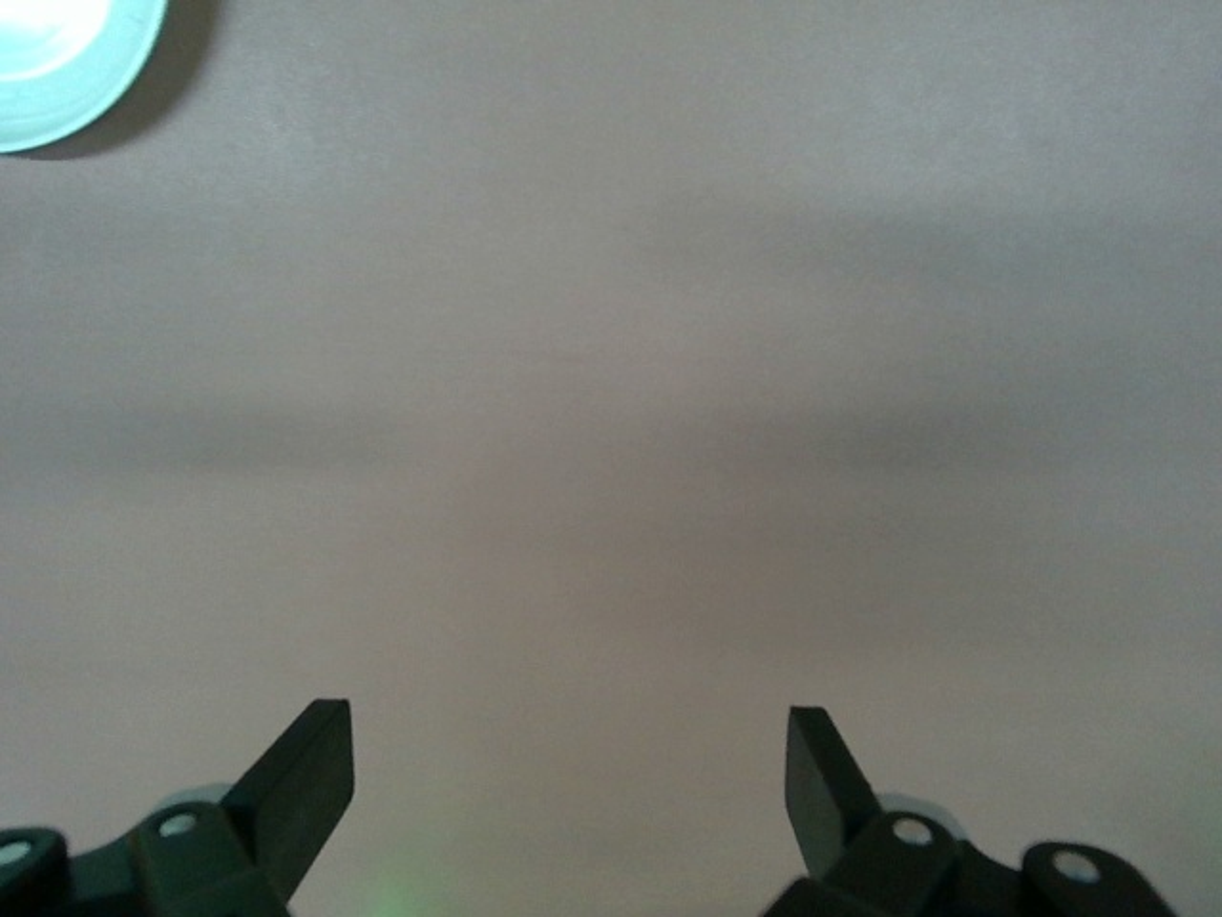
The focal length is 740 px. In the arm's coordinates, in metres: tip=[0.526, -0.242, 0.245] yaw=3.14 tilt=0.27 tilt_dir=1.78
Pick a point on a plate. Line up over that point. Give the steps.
Plate: at (73, 56)
Going straight down, the gripper lands at: (568, 420)
Offset right in the picture ≈ -0.203 m
Offset up in the picture ≈ 0.175 m
Picture right, in the arm's axes = (cos(yaw), sin(yaw)) = (cos(3.14), sin(3.14)) = (-1.000, 0.002)
Picture up, in the arm's axes = (-sin(yaw), cos(yaw)) = (-0.002, -1.000)
Move = offset right × picture right + offset up × picture up = -0.203 × (-1.000, 0.002) + 0.175 × (-0.002, -1.000) = (0.203, -0.175) m
New position = tip + move = (0.526, -0.242) + (0.203, -0.175) = (0.729, -0.417) m
Distance to move = √(0.203² + (-0.175)²) = 0.268 m
Lined up before moving (within 0.02 m)? 0.268 ≥ 0.02, so no
